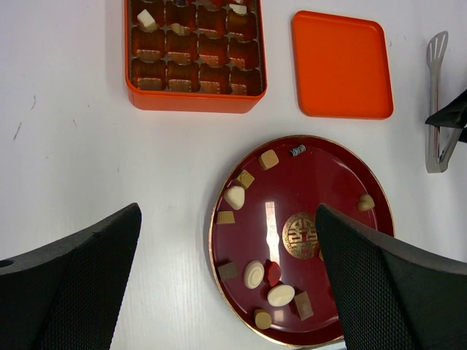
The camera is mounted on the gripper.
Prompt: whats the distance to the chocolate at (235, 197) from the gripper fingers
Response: ~249 mm.

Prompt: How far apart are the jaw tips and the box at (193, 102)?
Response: ~264 mm.

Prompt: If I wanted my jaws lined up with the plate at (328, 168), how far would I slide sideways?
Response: 157 mm to the right.

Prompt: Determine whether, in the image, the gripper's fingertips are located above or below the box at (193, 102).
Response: Below.

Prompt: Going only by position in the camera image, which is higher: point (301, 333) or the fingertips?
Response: The fingertips.

